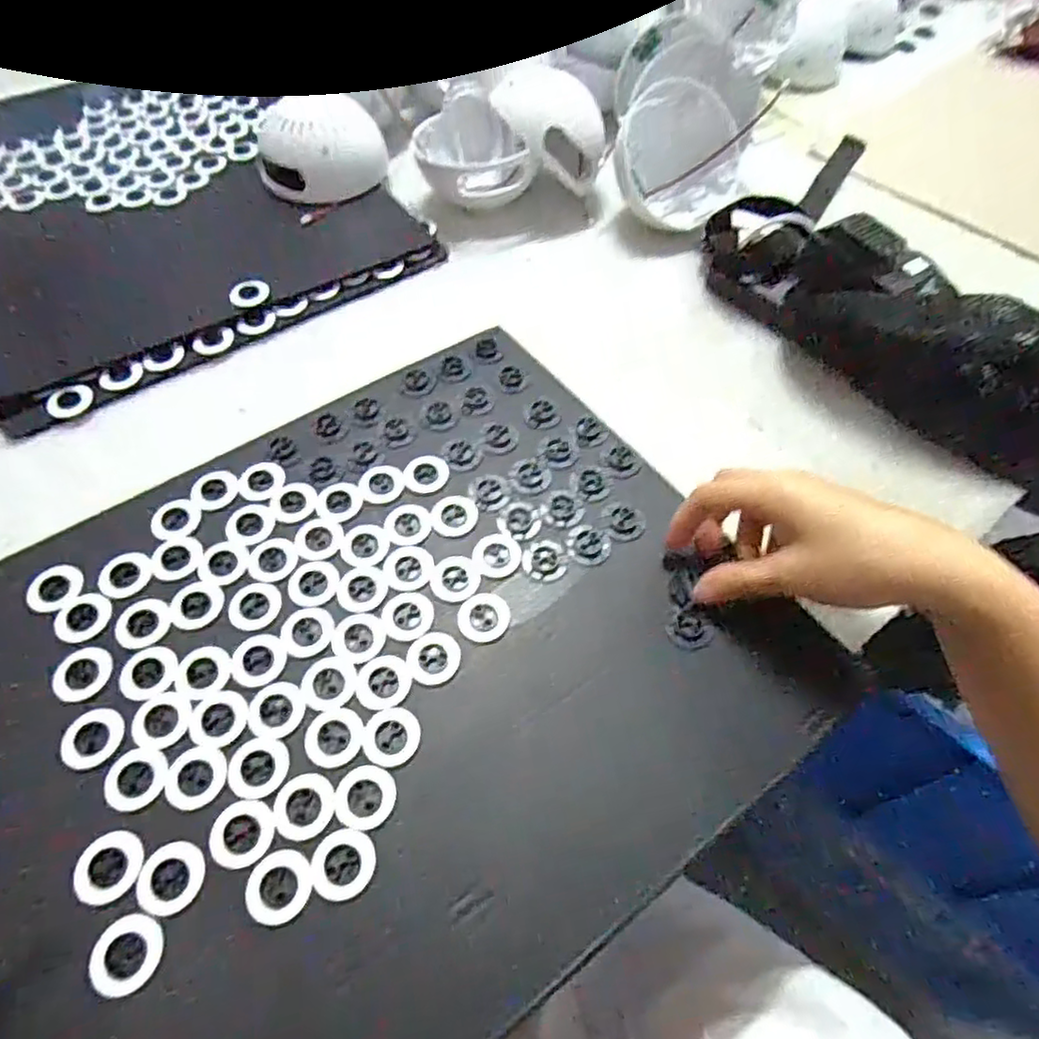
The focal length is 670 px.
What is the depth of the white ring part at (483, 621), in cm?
37.9
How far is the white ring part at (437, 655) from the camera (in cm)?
36.8
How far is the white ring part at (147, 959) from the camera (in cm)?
29.2
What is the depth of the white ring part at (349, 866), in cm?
31.1
